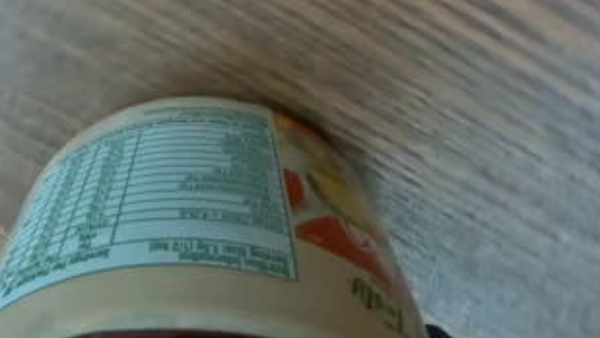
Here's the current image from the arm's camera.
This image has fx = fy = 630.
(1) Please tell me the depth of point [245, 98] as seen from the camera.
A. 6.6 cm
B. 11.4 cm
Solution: B.
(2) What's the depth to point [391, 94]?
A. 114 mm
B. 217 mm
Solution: A.
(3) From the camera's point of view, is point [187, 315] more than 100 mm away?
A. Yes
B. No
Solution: B.
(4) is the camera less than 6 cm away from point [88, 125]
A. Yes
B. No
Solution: B.
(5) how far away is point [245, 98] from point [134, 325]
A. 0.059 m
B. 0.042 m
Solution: A.
